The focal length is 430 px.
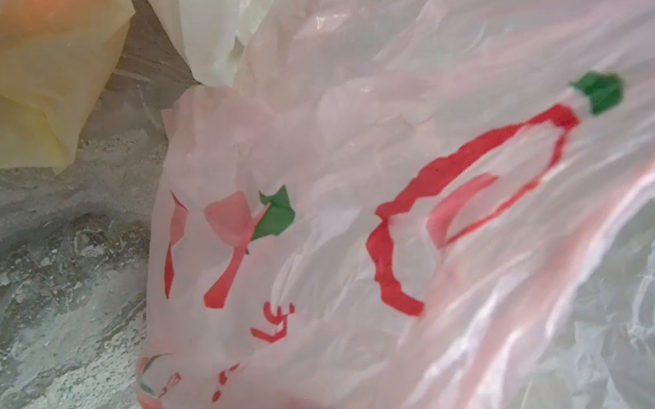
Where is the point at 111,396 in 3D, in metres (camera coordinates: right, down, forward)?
(-0.122, 0.104, 0.247)

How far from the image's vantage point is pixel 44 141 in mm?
251

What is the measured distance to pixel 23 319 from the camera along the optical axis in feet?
0.80

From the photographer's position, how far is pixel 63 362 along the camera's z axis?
245mm

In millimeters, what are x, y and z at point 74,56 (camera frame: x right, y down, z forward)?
(-133, -72, 251)

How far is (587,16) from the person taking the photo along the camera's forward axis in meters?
0.07

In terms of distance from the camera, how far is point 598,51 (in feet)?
0.21

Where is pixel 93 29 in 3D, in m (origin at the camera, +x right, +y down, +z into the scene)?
(-0.124, -0.087, 0.254)

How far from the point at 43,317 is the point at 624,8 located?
0.29 m

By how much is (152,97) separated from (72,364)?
165 millimetres

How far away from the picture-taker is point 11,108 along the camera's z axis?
241 mm

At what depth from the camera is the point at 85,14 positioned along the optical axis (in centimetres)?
25.0

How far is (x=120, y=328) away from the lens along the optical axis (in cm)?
25.9

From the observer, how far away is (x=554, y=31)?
0.07 m
